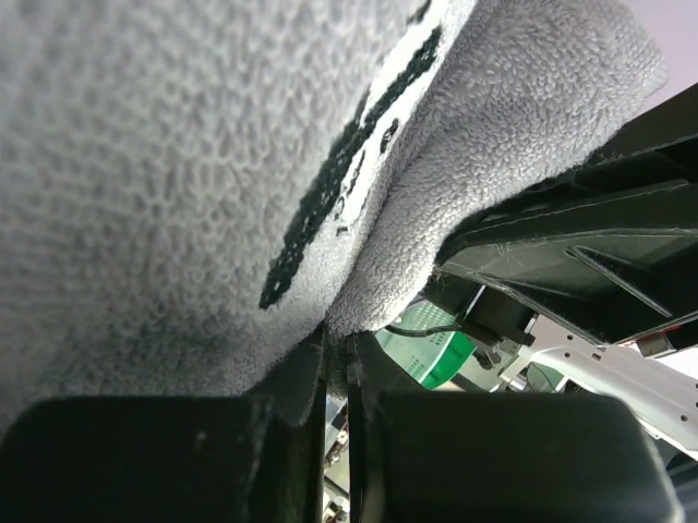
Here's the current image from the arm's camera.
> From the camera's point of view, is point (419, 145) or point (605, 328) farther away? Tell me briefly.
The farther one is point (605, 328).
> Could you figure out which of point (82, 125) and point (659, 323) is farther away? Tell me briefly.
I'd go with point (659, 323).
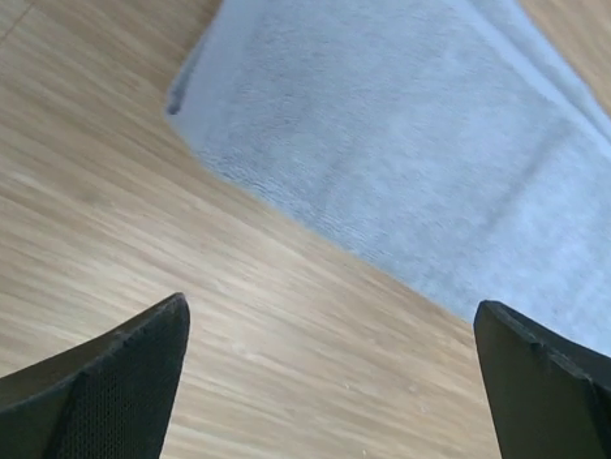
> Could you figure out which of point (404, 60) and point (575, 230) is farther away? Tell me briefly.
I'd go with point (575, 230).
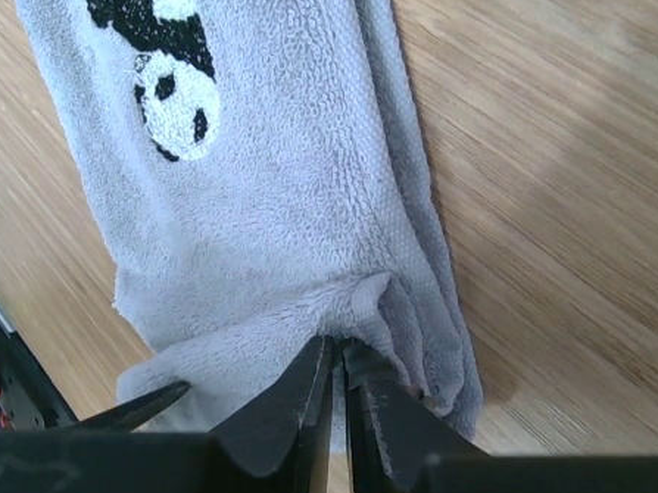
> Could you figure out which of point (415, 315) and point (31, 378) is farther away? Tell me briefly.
I'd go with point (31, 378).
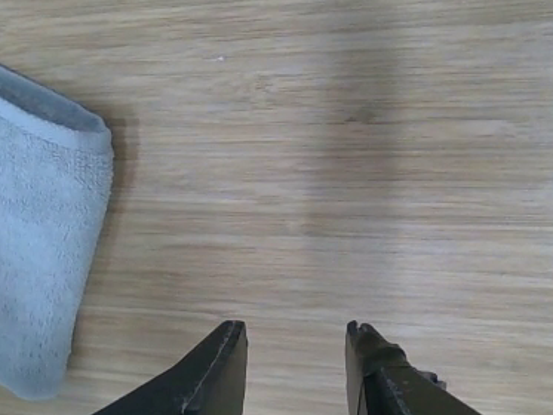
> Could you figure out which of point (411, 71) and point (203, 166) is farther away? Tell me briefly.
I'd go with point (203, 166).
